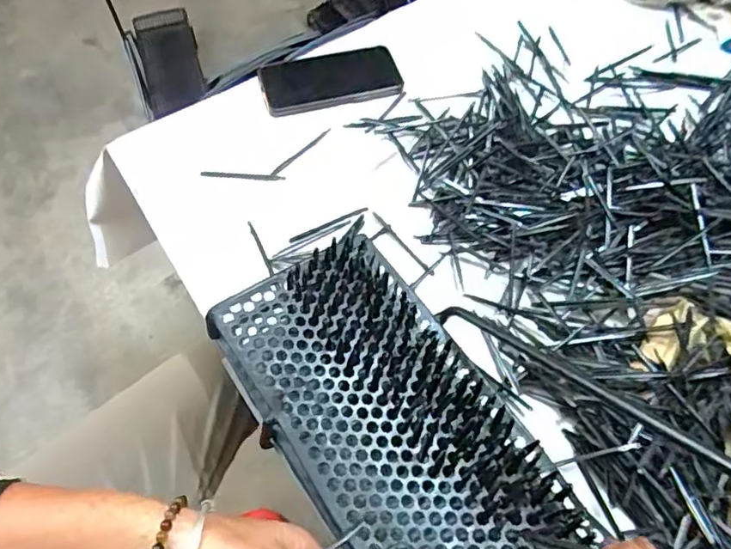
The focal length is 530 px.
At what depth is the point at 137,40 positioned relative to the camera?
161.9 centimetres

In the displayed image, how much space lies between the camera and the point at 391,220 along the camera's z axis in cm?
55.8

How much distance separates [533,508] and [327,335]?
0.591ft

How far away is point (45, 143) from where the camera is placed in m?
1.310

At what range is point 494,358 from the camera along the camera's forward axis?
0.480 metres

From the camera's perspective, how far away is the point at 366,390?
1.241 feet

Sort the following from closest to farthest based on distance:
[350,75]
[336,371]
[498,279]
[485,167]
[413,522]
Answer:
[413,522] → [336,371] → [498,279] → [485,167] → [350,75]

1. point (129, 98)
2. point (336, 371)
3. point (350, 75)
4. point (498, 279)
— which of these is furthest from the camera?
point (129, 98)

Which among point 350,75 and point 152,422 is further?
point 350,75

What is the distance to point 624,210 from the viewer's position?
0.554m

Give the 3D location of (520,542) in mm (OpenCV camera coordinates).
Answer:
(98, 170, 335)

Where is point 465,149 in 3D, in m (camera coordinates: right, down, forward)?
(0.107, -0.134, 0.593)

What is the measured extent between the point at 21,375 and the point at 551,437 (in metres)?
1.083

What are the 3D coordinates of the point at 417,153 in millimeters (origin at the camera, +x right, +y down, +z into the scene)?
(56, -132, 601)

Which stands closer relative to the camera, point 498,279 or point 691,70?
point 498,279

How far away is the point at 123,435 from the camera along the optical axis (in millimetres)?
523

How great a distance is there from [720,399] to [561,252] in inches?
7.08

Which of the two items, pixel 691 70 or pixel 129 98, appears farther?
pixel 129 98

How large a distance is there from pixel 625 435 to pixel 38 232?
4.230 feet

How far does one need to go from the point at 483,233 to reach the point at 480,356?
0.436 ft

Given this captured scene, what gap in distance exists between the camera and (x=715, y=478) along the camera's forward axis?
16.12 inches

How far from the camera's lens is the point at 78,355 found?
111.0 cm

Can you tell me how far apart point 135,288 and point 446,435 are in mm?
994
